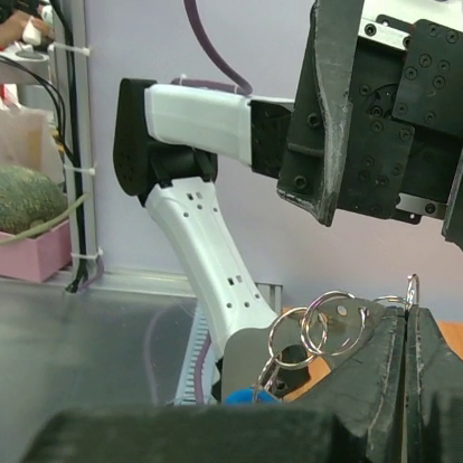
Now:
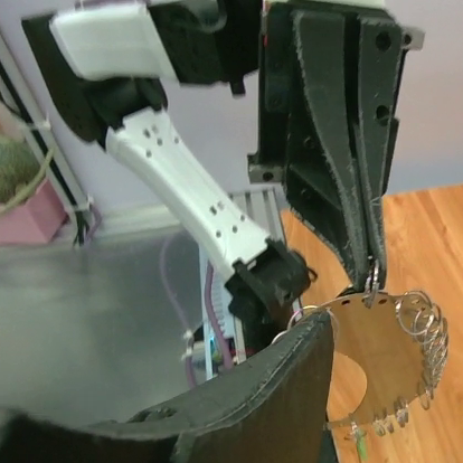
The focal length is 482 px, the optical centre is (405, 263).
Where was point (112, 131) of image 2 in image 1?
[158, 187]
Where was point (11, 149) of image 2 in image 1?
[46, 186]
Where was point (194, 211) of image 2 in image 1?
[210, 276]
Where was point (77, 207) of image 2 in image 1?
[84, 256]
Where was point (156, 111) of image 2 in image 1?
[204, 181]
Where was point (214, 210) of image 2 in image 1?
[231, 281]
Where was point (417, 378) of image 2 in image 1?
moved
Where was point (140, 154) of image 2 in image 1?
[177, 213]
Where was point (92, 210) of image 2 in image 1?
[97, 263]
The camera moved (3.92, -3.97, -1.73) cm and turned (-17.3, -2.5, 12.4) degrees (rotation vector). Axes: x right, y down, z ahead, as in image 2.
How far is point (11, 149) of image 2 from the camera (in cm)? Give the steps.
In image 1: (46, 186)
Lens distortion: too large to triangulate
Depth by eye ≈ 68.2 cm
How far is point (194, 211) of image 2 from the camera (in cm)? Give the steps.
In image 1: (210, 276)
Lens distortion: small
Without the rotation = (210, 276) rotated by (17.3, 2.5, -12.4) degrees = (221, 170)
Parallax in y = 170 - 211 = -41 px
Pixels from centre = 170 - 263 = -93 px
Depth = (focal length · move down - pixels from centre · move ahead) / parallax = (482 · (-3.97) - (-93) · (-1.73)) / (-41) = (-1913.54 - 160.89) / (-41) = -2074.43 / (-41) = 50.6 cm
